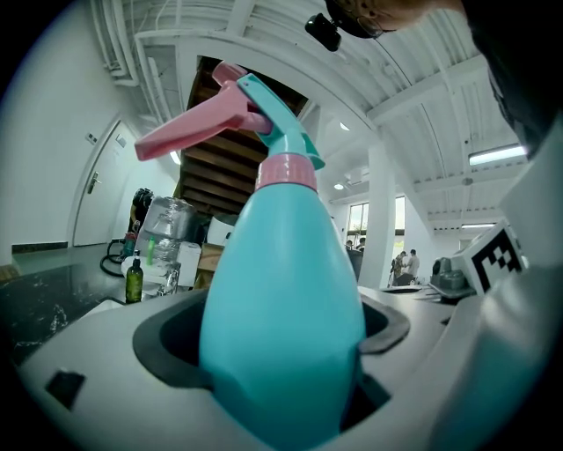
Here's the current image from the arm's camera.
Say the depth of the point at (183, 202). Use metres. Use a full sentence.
Relative to the camera, the point at (183, 202) sits at a depth of 1.268 m.
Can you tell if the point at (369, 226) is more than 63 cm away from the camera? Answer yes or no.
yes
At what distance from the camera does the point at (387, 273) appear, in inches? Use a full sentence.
Looking through the camera, the point at (387, 273) is about 41.4 in away.
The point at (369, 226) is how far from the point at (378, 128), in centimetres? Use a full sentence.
The point at (378, 128) and the point at (369, 226) are 135.0 cm apart.
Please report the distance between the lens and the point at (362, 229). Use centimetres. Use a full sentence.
In this image, the depth of the point at (362, 229) is roughly 669.6 cm.
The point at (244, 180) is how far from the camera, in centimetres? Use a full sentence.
The point at (244, 180) has a depth from the camera of 208.3 cm.
